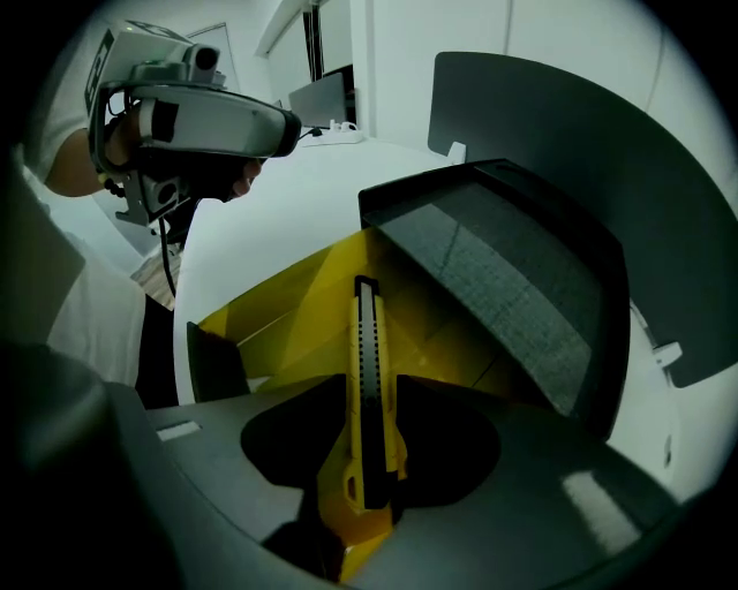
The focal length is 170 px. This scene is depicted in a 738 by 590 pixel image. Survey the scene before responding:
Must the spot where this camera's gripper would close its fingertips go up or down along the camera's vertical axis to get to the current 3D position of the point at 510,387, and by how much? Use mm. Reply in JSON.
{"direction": "down", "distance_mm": 24}

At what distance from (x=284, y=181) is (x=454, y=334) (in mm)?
414

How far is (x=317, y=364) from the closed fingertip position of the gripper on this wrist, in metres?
0.040

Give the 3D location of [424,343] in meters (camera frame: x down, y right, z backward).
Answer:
(0.041, 0.042, -0.130)

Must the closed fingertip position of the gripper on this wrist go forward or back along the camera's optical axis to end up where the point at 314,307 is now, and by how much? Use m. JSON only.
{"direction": "forward", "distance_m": 0.042}

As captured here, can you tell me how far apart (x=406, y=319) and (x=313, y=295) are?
0.084 metres

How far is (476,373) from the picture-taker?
11.6 cm

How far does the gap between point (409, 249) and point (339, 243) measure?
0.056 m

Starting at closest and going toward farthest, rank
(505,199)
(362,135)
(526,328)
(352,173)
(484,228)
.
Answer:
(526,328) < (484,228) < (505,199) < (352,173) < (362,135)

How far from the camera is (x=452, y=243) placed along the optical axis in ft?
0.365

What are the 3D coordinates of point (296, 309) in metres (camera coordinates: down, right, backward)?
(0.015, -0.066, -0.148)

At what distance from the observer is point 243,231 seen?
227 mm

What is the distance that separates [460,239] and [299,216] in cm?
22.1

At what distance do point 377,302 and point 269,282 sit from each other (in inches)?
3.23

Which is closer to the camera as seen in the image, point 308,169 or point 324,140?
point 308,169

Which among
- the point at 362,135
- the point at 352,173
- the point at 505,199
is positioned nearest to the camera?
the point at 505,199

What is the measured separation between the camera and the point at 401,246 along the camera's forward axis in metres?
0.112

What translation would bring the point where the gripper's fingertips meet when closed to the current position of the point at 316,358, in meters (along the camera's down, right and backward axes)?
(0.000, -0.036, -0.022)

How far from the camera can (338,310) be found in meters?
0.147

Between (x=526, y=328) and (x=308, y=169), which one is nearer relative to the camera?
(x=526, y=328)

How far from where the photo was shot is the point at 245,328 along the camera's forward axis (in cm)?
12.7

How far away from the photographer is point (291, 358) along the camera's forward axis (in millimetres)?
129

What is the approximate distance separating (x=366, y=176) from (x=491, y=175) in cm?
22.6

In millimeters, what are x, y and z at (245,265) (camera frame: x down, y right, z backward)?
(-33, -156, -188)

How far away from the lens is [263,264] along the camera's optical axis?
0.187m

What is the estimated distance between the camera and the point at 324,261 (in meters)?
0.135

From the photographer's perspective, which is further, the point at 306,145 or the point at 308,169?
the point at 306,145
